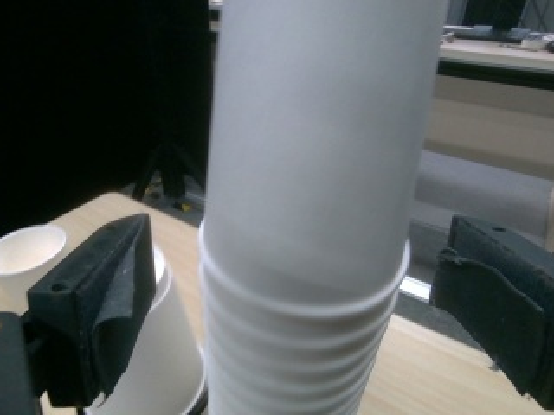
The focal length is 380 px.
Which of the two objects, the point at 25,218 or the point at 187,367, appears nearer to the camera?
the point at 187,367

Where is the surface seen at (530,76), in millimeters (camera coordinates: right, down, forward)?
(824, -426, 1248)

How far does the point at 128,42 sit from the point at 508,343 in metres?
1.515

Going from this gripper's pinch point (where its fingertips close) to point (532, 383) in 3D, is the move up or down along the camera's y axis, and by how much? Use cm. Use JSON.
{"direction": "down", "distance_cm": 2.6}

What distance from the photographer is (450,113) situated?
1.463m

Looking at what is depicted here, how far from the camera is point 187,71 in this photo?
147.5 centimetres

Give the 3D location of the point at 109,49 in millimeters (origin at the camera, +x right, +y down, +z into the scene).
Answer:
(-578, -548, 1273)

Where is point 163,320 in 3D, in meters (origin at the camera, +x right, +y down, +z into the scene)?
(-0.068, 0.068, 0.223)

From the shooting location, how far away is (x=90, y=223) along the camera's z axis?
641 mm

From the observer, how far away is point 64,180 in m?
1.264

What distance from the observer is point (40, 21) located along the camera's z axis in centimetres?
106.6

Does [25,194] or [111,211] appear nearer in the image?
[111,211]

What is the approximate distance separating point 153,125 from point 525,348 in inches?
63.15

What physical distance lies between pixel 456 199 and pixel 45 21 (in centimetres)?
179.7

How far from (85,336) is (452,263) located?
7.9 centimetres

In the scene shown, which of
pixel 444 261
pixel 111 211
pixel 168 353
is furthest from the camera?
pixel 111 211

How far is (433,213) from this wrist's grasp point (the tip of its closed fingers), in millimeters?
1789

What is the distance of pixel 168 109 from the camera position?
146.7cm

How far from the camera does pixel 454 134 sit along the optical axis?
4.909 ft

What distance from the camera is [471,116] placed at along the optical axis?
1.427 meters

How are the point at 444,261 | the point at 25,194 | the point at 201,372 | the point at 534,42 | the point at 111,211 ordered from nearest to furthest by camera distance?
the point at 444,261 < the point at 201,372 < the point at 111,211 < the point at 25,194 < the point at 534,42

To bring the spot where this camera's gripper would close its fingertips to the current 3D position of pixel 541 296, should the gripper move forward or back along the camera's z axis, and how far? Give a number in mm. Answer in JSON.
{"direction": "back", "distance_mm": 43}

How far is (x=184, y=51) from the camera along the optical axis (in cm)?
142.7

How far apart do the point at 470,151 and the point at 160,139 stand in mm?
1237

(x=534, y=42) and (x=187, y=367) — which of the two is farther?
(x=534, y=42)

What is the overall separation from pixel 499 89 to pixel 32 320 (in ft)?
5.135

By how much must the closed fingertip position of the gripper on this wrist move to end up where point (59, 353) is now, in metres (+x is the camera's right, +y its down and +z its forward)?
(-0.042, 0.019, -0.049)
